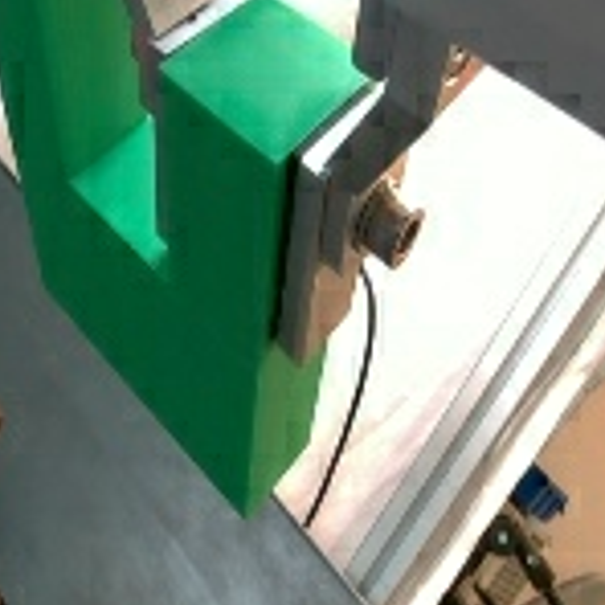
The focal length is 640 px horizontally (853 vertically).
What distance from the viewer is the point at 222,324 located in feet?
0.48

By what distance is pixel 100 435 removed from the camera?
0.50 metres

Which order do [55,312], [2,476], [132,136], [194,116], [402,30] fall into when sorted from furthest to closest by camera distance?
[55,312] → [2,476] → [132,136] → [194,116] → [402,30]

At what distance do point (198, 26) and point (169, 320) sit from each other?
5.5 cm

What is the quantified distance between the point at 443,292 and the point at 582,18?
0.54 metres

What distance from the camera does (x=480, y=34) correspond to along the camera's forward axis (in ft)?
0.25

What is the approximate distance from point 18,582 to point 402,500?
33.3cm

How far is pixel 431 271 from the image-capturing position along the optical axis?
23.90 inches

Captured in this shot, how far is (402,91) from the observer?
10.5cm

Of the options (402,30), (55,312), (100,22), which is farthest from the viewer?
(55,312)

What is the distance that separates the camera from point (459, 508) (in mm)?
572

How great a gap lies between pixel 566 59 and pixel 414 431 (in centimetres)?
53.7

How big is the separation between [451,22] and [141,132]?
0.12 m

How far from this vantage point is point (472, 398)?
0.58 metres

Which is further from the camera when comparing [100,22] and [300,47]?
[100,22]

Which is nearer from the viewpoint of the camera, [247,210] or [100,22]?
[247,210]

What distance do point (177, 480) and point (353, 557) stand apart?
182 millimetres

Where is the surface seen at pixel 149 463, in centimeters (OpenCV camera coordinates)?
(-12.2, 9.7, 49.7)

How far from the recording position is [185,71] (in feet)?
0.41

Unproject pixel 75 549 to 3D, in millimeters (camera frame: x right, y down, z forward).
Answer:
(-167, 137, 447)

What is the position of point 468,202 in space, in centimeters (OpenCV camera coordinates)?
(14.5, -6.5, 60.8)

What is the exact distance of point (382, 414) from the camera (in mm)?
600

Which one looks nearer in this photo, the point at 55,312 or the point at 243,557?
the point at 243,557
